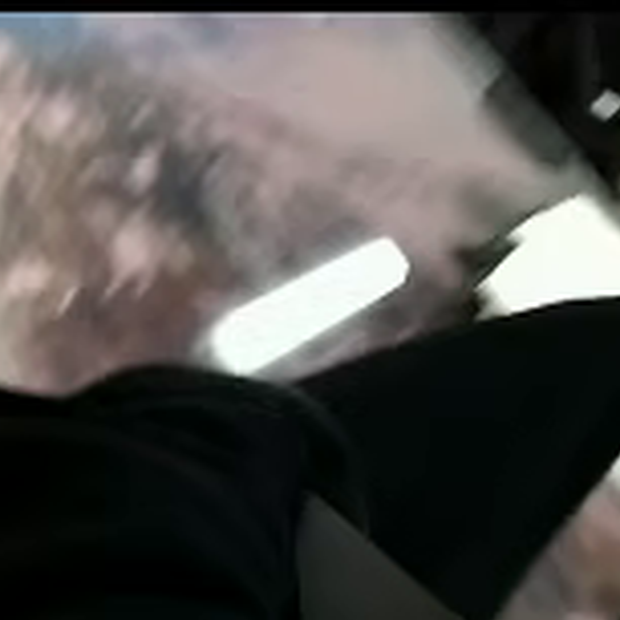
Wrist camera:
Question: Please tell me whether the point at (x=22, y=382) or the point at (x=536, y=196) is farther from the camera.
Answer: point at (x=536, y=196)

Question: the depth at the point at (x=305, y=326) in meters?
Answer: 0.647

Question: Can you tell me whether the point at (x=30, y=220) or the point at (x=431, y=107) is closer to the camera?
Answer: point at (x=30, y=220)

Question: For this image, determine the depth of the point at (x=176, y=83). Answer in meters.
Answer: 0.699

